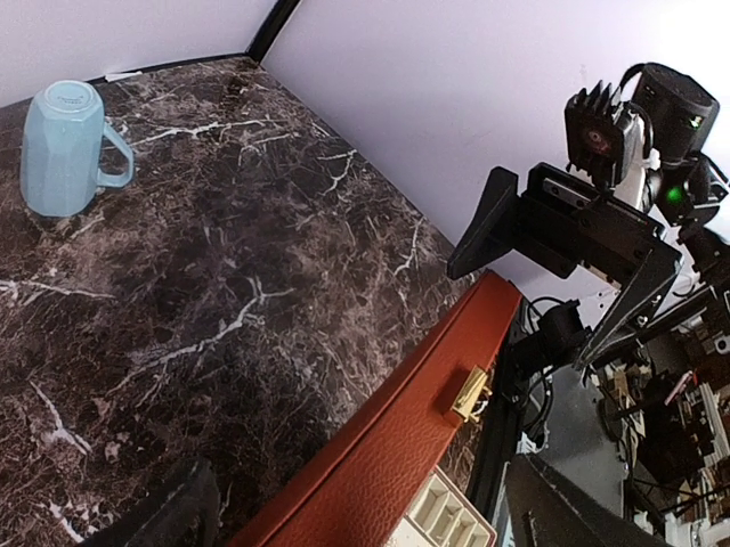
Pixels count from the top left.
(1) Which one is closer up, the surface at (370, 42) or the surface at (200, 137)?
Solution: the surface at (200, 137)
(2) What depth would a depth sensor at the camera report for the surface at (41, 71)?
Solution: 33.0 centimetres
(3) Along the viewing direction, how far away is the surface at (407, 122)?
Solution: 70.5 centimetres
